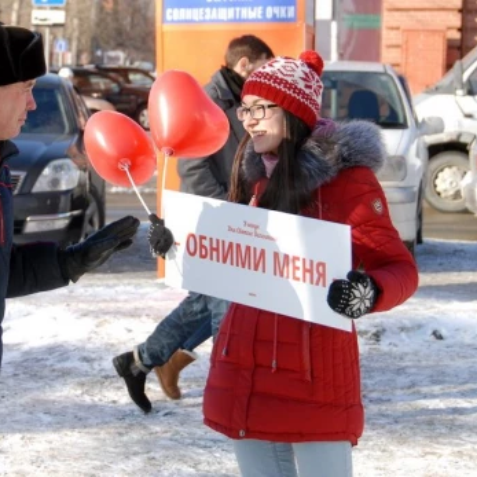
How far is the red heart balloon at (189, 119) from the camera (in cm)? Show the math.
Opposite edges: (184, 71), (184, 158)
Real size ≈ 28.7 cm
Size in the image = 158 − 71 = 87 px
Focal length ≈ 1440 px
Depth = focal length × real size ÷ size in the image = 1440 × 28.7 ÷ 87 = 475.0 cm
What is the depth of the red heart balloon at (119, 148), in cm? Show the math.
Opposite edges: (119, 112), (119, 186)
Real size ≈ 24.1 cm
Size in the image = 186 − 112 = 74 px
Depth = focal length × real size ÷ size in the image = 1440 × 24.1 ÷ 74 = 469.0 cm
